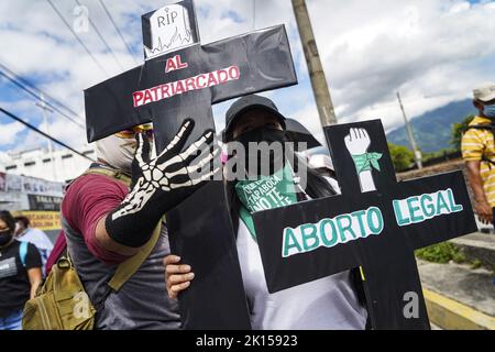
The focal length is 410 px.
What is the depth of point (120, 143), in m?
1.259
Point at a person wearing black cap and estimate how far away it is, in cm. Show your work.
Pixel: (297, 299)
Edges: (235, 101), (306, 328)
Apparent size = sqrt((306 - 235)**2 + (328 - 101)**2) = 238 px
Physical size ~ 63.4 cm
Distance = focal length * physical size / apparent size = 410 * 63.4 / 238 = 109.2 cm
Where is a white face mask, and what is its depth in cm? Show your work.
Pixel: (118, 152)
Edges: (96, 147), (153, 150)
Apparent size = sqrt((153 - 96)**2 + (150 - 147)**2) = 57 px
Physical size ~ 17.5 cm
Distance = focal length * physical size / apparent size = 410 * 17.5 / 57 = 125.9 cm
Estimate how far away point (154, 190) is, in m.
0.918
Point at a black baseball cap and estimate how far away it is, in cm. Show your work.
Pixel: (250, 106)
Edges: (226, 114), (274, 105)
Apparent size = sqrt((274 - 226)**2 + (114 - 105)**2) = 49 px
Physical size ~ 14.4 cm
Distance = focal length * physical size / apparent size = 410 * 14.4 / 49 = 120.5 cm
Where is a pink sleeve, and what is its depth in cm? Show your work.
Pixel: (92, 210)
Edges: (89, 175), (98, 259)
Apparent size = sqrt((98 - 89)**2 + (259 - 175)**2) = 84 px
Physical size ~ 21.8 cm
Distance = focal length * physical size / apparent size = 410 * 21.8 / 84 = 106.4 cm
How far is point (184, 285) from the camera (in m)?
1.016
